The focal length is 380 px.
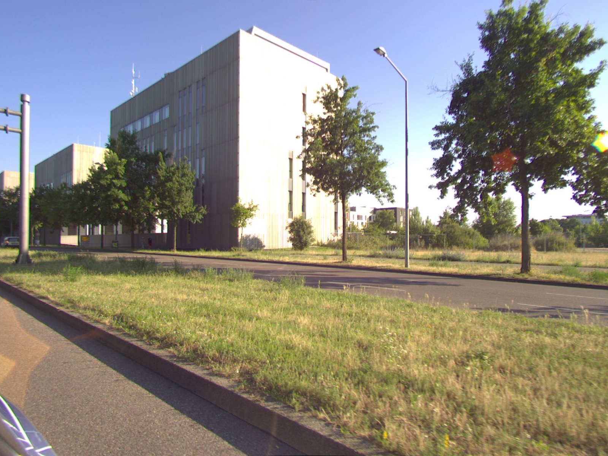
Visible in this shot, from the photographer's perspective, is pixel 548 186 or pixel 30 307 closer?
pixel 30 307

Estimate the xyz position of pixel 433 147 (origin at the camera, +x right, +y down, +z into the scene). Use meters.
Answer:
(6.31, -3.82, 18.35)

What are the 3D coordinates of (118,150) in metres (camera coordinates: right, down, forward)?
(-19.65, -8.03, 40.74)

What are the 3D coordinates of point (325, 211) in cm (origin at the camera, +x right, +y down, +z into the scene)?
(283, -209, 5084)

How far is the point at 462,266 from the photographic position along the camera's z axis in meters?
20.4

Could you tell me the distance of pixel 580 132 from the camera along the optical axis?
13.5 metres

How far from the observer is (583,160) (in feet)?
46.0

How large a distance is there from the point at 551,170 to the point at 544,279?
161 inches

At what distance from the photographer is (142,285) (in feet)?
32.5

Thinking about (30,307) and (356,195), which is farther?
(356,195)

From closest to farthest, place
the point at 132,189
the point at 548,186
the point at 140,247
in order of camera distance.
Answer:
the point at 548,186 → the point at 132,189 → the point at 140,247

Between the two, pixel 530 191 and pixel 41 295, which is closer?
pixel 41 295

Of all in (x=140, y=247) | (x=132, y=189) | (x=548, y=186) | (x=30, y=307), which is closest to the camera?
(x=30, y=307)

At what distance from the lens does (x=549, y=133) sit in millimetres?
12692

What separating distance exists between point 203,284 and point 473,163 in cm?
1296

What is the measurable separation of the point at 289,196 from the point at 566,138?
118 feet

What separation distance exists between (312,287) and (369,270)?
772cm

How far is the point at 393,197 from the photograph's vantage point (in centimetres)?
1971

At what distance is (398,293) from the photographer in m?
10.8

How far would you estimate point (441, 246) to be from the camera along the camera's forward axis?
150 feet

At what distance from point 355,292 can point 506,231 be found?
242 ft

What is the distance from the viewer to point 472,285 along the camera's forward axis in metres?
13.7

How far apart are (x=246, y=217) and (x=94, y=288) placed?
1862cm
